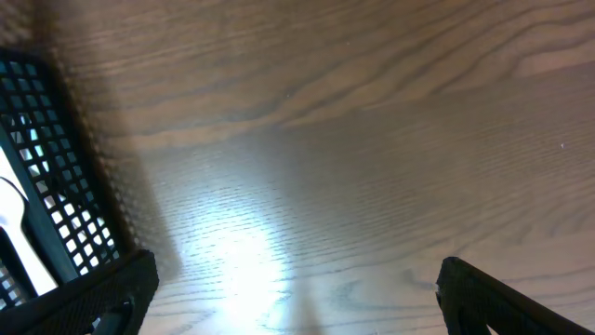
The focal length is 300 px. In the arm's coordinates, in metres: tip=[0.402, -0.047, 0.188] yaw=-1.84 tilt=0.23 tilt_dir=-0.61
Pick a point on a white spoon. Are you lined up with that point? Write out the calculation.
White spoon: at (40, 274)
Where the gripper would land: (279, 157)
Error right in the image ≈ -0.240 m
Error up in the image ≈ -0.117 m
Image right, in the arm's axes = (cos(yaw), sin(yaw)) = (cos(-1.84), sin(-1.84)) = (-0.266, -0.964)
Image up, in the arm's axes = (-sin(yaw), cos(yaw)) = (0.964, -0.266)
Move = error right · image right + error up · image up = -0.240 · (-0.266, -0.964) + (-0.117) · (0.964, -0.266) = (-0.049, 0.262) m
New position = tip + move = (0.402, -0.047) + (-0.049, 0.262) = (0.353, 0.215) m
Distance to move = √((-0.049)² + 0.262²) = 0.267 m
Lined up (within 0.02 m)? 0.267 ≥ 0.02, so no
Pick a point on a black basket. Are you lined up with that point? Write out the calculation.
Black basket: at (81, 232)
Where the gripper would land: (279, 157)
Error right in the image ≈ -0.169 m
Error up in the image ≈ -0.056 m
Image right, in the arm's axes = (cos(yaw), sin(yaw)) = (cos(-1.84), sin(-1.84)) = (-0.266, -0.964)
Image up, in the arm's axes = (-sin(yaw), cos(yaw)) = (0.964, -0.266)
Move = error right · image right + error up · image up = -0.169 · (-0.266, -0.964) + (-0.056) · (0.964, -0.266) = (-0.009, 0.178) m
New position = tip + move = (0.402, -0.047) + (-0.009, 0.178) = (0.393, 0.131) m
Distance to move = √((-0.009)² + 0.178²) = 0.178 m
Lined up (within 0.02 m)? 0.178 ≥ 0.02, so no
